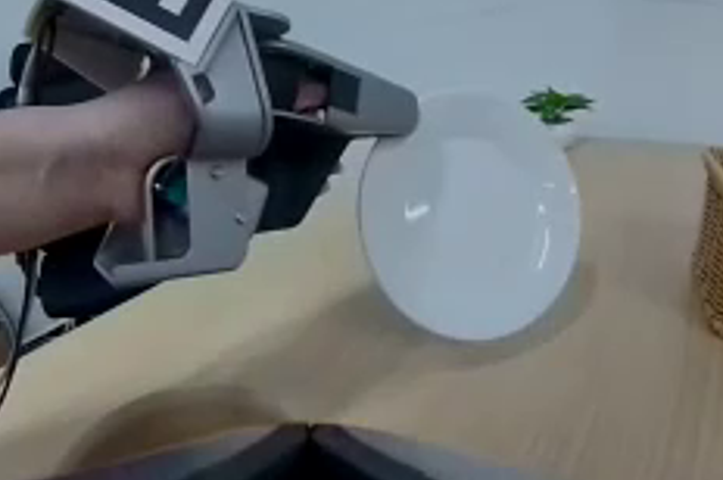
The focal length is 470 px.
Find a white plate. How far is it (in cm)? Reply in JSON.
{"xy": [475, 204], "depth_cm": 28.0}
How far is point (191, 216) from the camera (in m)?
0.189
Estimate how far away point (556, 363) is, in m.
0.270
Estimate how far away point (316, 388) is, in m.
0.288
